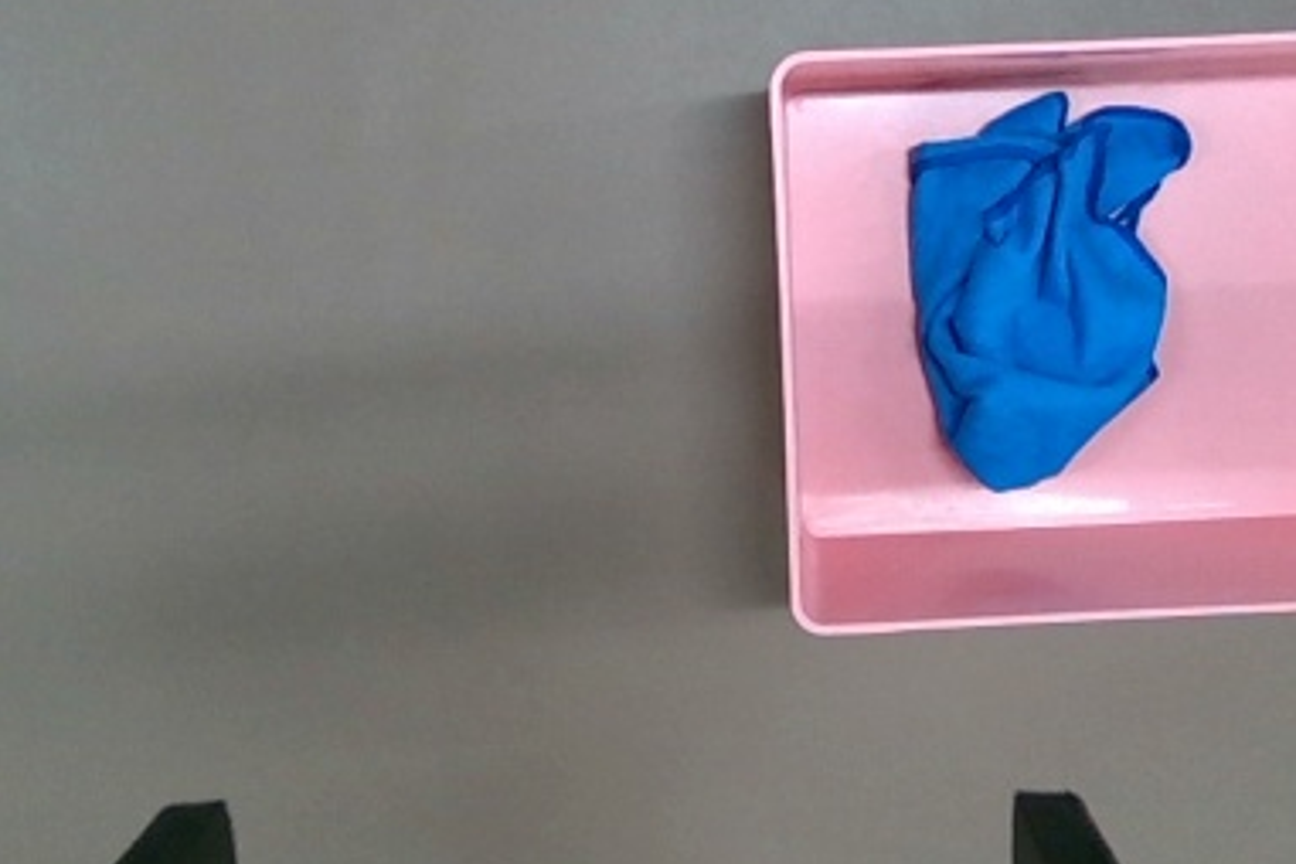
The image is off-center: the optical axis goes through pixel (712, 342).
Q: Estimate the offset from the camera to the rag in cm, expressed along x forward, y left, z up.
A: [60.2, -15.0, 2.2]
